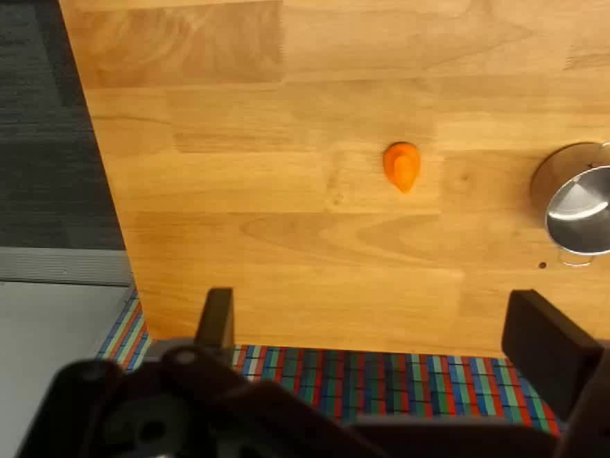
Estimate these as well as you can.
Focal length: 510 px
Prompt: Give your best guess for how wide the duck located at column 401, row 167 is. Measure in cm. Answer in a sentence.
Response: The width of the duck located at column 401, row 167 is 3.9 centimeters.

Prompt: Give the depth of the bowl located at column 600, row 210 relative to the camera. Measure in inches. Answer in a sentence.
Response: The camera sees the bowl located at column 600, row 210 at a depth of 21.2 inches.

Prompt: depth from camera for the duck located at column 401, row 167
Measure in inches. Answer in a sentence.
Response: The z-distance from the camera to the duck located at column 401, row 167 is 20.6 inches.

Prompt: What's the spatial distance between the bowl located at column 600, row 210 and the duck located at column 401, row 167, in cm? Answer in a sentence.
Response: The 3D distance between the bowl located at column 600, row 210 and the duck located at column 401, row 167 comes to 21.9 centimeters.

